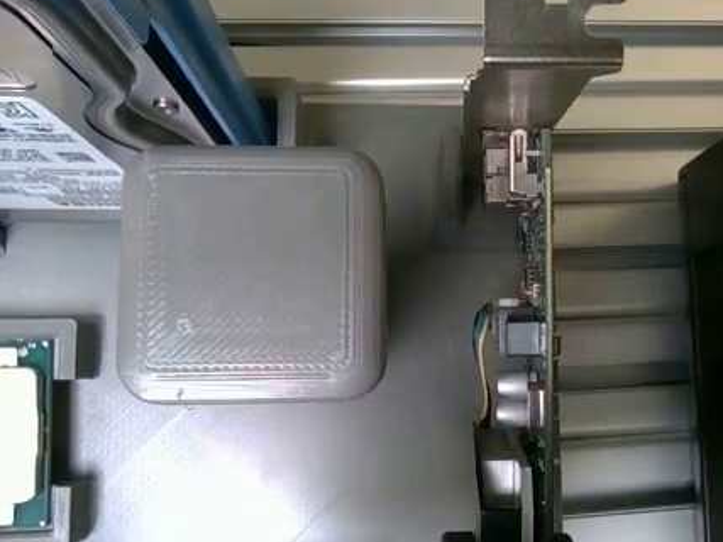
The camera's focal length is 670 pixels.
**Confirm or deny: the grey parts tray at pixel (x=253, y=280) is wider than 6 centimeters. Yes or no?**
No

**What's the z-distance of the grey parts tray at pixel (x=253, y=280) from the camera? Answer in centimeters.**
It's about 7.0 centimeters away.

